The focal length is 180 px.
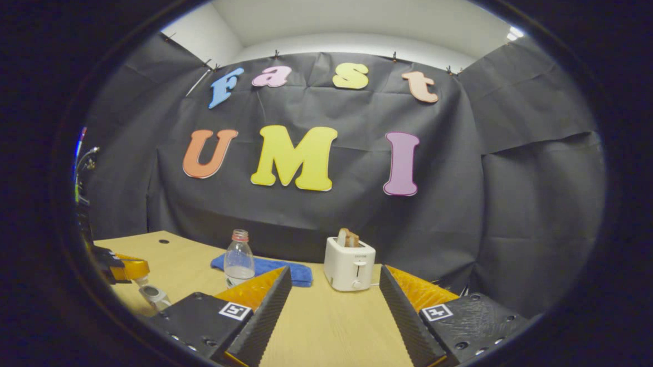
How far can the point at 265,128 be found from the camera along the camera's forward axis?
2.604ft

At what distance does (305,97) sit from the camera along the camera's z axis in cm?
82.9

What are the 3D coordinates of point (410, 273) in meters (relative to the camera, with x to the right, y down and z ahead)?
(0.367, 0.452, 0.630)

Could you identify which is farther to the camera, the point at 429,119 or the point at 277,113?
the point at 277,113

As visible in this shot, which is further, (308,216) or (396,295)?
(308,216)

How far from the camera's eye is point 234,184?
749mm

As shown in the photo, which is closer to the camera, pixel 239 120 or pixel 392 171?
pixel 392 171

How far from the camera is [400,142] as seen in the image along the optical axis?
0.706 metres

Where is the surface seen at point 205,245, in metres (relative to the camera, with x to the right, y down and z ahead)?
(-0.596, 0.333, 0.672)

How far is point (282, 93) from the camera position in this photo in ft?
2.745

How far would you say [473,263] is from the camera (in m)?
0.511

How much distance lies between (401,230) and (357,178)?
316 millimetres

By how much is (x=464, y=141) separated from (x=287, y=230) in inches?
36.99

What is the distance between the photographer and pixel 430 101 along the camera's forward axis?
71.0cm

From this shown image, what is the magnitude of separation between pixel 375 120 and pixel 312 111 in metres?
0.303

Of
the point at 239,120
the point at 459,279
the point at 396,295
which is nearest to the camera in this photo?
the point at 396,295

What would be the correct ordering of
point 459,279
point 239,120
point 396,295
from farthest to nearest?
point 239,120
point 459,279
point 396,295

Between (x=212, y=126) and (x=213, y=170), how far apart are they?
1.068 feet

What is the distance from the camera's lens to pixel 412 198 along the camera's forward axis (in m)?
0.687

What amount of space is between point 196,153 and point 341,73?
3.185 ft

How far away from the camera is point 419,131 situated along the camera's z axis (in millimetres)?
698

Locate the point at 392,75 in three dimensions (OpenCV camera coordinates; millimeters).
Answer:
(367, -721, 806)

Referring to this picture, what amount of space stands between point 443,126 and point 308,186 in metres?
0.706
